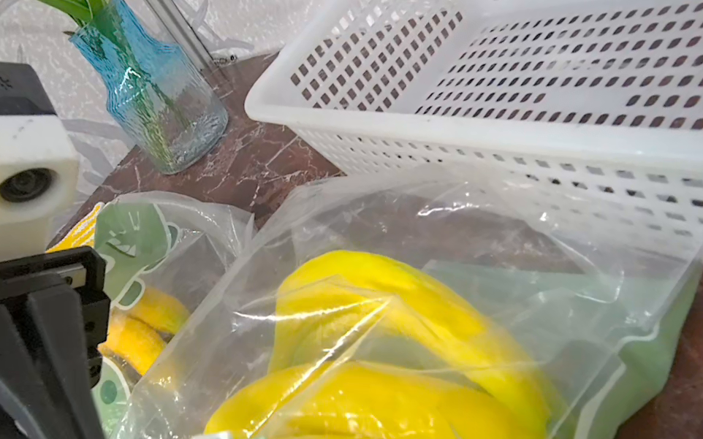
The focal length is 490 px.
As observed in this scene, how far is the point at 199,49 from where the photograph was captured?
0.895m

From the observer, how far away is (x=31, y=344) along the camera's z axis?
17.7cm

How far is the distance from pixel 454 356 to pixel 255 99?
0.234 meters

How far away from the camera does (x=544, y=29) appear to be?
426 mm

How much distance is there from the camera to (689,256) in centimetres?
24.2

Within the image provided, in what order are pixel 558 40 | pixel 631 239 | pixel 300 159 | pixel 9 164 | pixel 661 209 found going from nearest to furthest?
1. pixel 9 164
2. pixel 661 209
3. pixel 631 239
4. pixel 558 40
5. pixel 300 159

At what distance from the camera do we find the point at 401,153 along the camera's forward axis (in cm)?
30.4

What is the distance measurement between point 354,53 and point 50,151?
0.307 m

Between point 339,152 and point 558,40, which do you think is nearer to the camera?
point 339,152

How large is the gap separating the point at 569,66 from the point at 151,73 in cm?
44.0

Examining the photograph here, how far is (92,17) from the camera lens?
0.538 meters

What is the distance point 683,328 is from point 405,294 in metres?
0.118

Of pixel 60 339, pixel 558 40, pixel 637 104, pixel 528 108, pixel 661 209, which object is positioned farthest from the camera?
pixel 558 40

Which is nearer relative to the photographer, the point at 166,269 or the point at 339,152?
the point at 339,152

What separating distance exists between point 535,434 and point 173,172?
1.805 ft

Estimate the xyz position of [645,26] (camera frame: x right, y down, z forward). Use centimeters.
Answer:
(18.6, -11.5, 37.2)

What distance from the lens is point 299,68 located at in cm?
39.4

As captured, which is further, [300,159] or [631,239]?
[300,159]

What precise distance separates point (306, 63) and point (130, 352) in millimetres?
255

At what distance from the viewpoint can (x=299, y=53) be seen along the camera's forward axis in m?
0.394

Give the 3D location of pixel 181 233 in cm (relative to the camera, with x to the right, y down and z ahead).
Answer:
(-14.7, 1.1, 40.4)

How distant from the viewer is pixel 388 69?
43.7 cm

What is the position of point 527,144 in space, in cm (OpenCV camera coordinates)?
(6.2, -2.5, 19.9)
